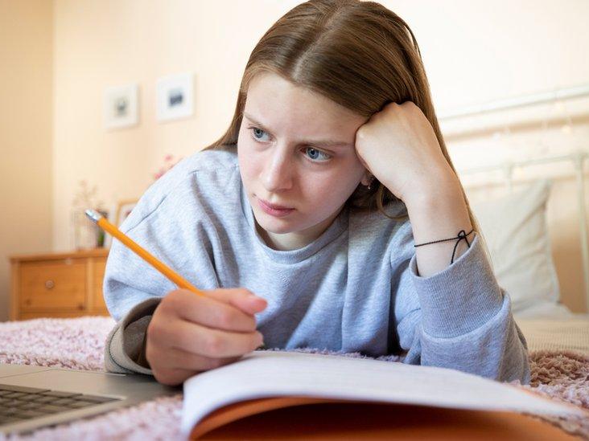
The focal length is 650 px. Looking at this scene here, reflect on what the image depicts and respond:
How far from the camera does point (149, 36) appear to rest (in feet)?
9.96

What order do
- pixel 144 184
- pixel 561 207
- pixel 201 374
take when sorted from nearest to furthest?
pixel 201 374 → pixel 561 207 → pixel 144 184

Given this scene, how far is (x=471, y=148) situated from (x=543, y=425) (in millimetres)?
1862

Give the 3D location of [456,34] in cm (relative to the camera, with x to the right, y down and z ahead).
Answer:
(56, -64, 229)

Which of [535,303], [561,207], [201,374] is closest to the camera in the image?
[201,374]

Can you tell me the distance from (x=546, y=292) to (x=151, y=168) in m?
1.85

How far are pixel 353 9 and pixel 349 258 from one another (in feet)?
1.11

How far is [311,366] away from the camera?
0.47 metres

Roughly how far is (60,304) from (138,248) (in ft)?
7.22

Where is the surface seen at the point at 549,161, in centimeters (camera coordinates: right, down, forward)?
(79, -18, 207)

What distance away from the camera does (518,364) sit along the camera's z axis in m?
0.74

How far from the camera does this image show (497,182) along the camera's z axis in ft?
7.26

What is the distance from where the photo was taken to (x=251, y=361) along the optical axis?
51 cm

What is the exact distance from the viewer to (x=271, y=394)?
1.29ft

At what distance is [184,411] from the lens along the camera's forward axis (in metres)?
0.41

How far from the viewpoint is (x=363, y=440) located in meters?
0.41

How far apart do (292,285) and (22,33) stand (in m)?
2.85

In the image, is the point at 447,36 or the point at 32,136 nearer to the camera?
the point at 447,36

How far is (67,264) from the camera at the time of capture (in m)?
2.60

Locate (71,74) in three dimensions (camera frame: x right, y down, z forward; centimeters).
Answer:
(-115, -76, 330)

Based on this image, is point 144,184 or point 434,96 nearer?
point 434,96

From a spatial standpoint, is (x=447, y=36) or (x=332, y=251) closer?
(x=332, y=251)

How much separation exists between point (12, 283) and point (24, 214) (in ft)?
1.77
